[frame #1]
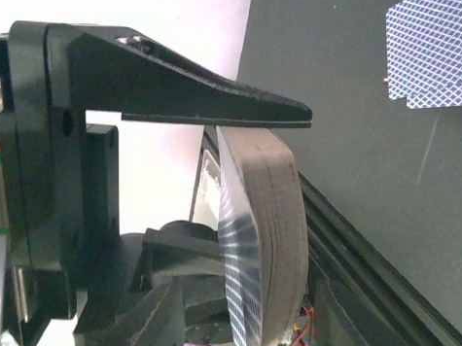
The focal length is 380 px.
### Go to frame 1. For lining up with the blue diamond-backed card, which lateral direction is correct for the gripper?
Right.

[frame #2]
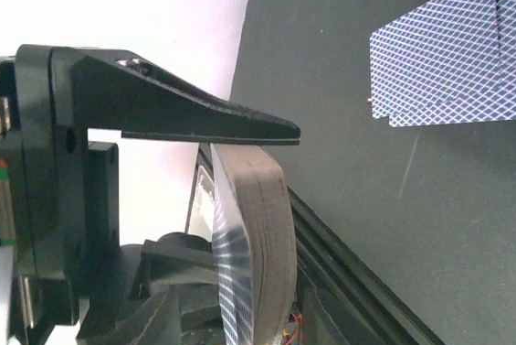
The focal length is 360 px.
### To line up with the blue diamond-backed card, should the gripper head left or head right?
Right.

